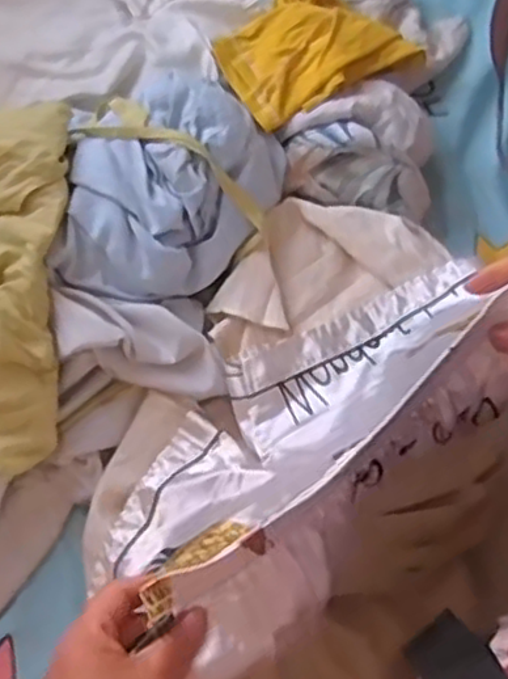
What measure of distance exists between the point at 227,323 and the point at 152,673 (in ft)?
1.39

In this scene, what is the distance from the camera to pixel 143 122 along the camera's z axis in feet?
2.61

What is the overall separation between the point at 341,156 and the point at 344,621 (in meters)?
0.44

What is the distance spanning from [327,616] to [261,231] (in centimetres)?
35.4

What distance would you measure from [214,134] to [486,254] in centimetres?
31.2

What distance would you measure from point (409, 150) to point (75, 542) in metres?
0.51

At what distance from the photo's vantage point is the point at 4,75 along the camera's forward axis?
2.955 ft

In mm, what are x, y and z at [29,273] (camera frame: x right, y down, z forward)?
(-207, -63, 748)

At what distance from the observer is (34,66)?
0.90 metres

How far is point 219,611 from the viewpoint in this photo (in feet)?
1.45

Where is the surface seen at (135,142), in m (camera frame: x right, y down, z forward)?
(-0.117, -0.196, 0.792)

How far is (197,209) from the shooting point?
776mm

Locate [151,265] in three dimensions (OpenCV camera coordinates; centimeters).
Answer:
(-9.8, -7.2, 77.2)

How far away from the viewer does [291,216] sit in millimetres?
824

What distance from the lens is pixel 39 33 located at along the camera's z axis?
907 mm

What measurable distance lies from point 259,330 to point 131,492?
0.633 ft

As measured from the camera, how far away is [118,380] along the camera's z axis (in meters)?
0.79

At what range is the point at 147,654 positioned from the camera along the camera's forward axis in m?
0.41
